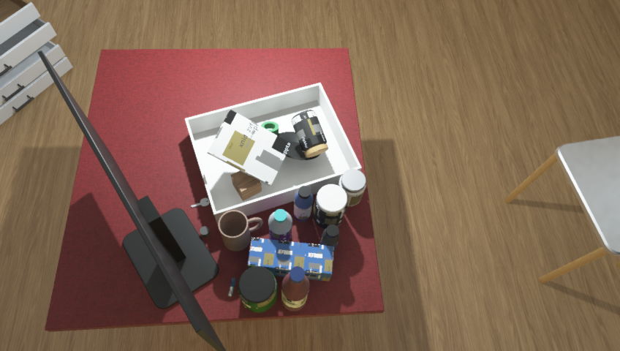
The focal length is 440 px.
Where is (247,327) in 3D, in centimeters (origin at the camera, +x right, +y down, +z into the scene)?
(-24.6, 59.9, 172.9)

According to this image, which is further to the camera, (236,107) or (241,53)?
(241,53)

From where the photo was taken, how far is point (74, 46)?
7.640ft

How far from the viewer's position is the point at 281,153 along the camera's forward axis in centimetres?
115.1

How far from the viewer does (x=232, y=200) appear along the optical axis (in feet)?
3.870

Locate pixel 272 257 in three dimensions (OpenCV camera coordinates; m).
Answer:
(-0.090, 0.194, 1.047)

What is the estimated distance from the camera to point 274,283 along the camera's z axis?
3.219ft

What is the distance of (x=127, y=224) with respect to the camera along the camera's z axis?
44.65 inches

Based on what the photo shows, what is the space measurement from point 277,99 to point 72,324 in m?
0.768

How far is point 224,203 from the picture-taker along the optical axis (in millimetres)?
1174

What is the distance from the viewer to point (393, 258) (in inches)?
74.65

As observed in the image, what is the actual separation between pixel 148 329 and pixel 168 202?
0.791 meters

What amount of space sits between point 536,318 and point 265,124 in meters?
1.408

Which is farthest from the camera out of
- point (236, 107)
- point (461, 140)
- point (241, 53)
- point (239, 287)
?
point (461, 140)

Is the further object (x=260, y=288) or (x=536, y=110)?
(x=536, y=110)

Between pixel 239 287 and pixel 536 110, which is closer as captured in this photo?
pixel 239 287

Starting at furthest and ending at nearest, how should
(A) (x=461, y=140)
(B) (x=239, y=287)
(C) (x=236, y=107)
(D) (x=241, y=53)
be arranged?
1. (A) (x=461, y=140)
2. (D) (x=241, y=53)
3. (C) (x=236, y=107)
4. (B) (x=239, y=287)

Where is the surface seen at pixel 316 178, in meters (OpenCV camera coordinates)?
(0.017, 0.009, 1.225)

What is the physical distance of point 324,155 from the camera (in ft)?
4.139

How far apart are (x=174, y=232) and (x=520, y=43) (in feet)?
7.515

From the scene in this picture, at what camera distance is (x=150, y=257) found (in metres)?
1.088

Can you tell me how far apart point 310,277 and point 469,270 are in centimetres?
107.3

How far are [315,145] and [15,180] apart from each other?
1.553 m
